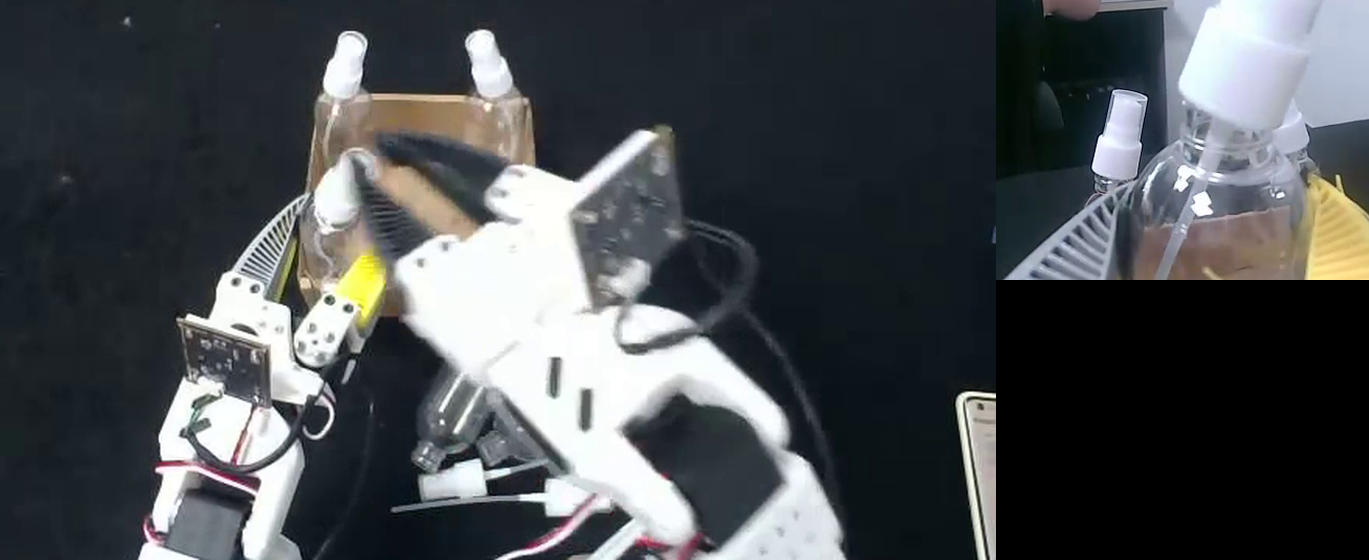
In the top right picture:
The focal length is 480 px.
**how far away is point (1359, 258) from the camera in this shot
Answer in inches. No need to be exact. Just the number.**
4

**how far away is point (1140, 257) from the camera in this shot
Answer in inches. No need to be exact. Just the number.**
4

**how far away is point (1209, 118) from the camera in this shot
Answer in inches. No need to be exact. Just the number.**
4

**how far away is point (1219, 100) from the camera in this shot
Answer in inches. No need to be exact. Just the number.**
4

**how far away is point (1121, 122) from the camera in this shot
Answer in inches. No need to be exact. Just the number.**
9

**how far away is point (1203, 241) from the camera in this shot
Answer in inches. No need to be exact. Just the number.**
4

